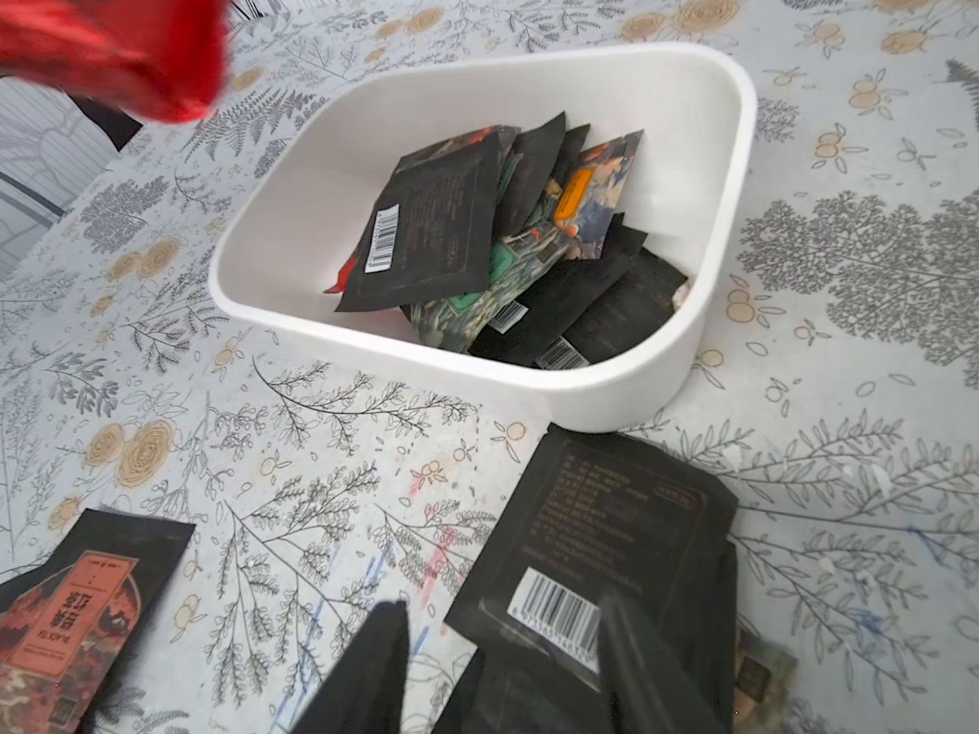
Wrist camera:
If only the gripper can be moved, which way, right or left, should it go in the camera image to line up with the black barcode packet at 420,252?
left

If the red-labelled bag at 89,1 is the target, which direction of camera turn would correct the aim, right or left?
left

